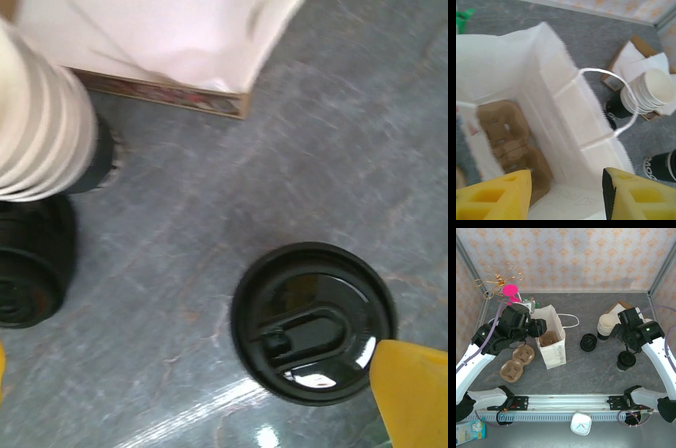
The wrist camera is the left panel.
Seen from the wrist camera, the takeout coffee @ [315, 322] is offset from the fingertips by 64 mm to the right.
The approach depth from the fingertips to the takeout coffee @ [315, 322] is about 74 mm.
